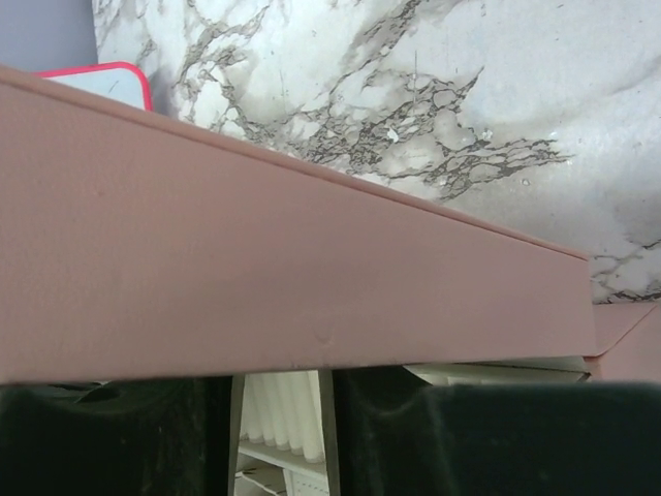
Prompt: Which is closer: the spot at pixel (518, 153), the spot at pixel (630, 175)?
Response: spot at pixel (630, 175)

Prompt: Quick one: the spot at pixel (462, 358) nearer the lens than the spot at pixel (586, 226)? True or false?
Response: true

Prompt: Between the spot at pixel (630, 175) and the spot at pixel (518, 153), how far is it, in millimetres?
Response: 44

Prompt: Find the distance between the spot at pixel (626, 244) and the camera. Give it in millimetres.
Response: 187

Prompt: Please compare the spot at pixel (647, 284) and the spot at pixel (322, 333) and say which is nearer to the camera.
Response: spot at pixel (322, 333)

